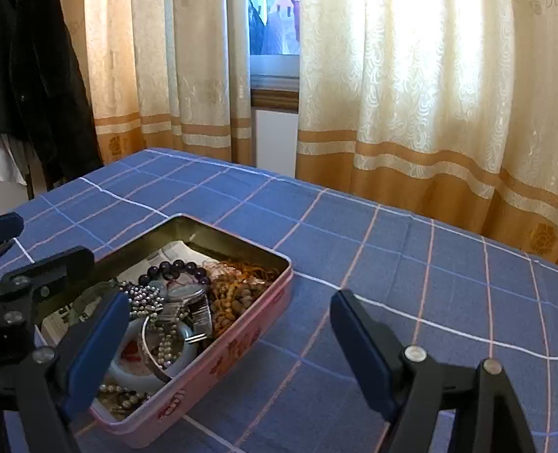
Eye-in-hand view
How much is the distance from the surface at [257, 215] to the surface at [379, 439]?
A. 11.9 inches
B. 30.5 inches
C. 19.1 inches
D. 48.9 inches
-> A. 11.9 inches
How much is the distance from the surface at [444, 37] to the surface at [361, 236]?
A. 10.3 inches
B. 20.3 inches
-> B. 20.3 inches
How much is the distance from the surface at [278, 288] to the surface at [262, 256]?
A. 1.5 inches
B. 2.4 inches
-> A. 1.5 inches
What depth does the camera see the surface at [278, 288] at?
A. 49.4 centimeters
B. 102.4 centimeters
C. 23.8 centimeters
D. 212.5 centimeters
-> C. 23.8 centimeters
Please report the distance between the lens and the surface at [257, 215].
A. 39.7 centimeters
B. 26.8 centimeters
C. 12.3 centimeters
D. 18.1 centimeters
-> A. 39.7 centimeters
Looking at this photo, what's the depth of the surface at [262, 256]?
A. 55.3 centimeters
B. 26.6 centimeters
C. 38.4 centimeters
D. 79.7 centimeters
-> B. 26.6 centimeters
